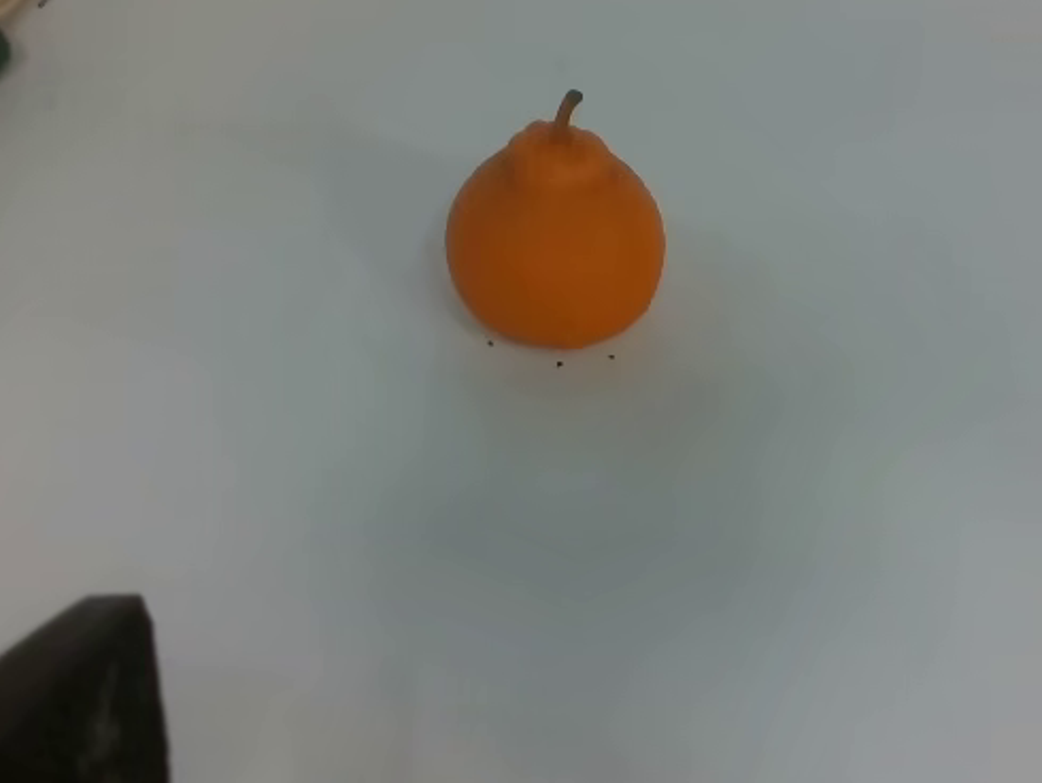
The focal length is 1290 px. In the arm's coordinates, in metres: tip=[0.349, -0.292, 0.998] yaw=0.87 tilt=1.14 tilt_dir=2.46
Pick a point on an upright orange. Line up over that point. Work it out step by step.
Upright orange: pixel (553, 245)
Going straight down, the gripper lands: below the image
Gap right in the image ≈ -0.011 m
Gap up in the image ≈ 0.276 m
Image right, in the arm's axes = (cos(yaw), sin(yaw)) = (cos(0.87), sin(0.87)) = (0.645, 0.764)
Image up, in the arm's axes = (-sin(yaw), cos(yaw)) = (-0.764, 0.645)
Move = gap right × image right + gap up × image up = -0.011 × (0.645, 0.764) + 0.276 × (-0.764, 0.645) = (-0.218, 0.170) m
Target = tip + move = (0.349, -0.292) + (-0.218, 0.170) = (0.131, -0.122) m
Distance to move = √((-0.218)² + 0.170²) = 0.276 m
Lined up before moving (within 0.02 m)? 0.276 ≥ 0.02, so no
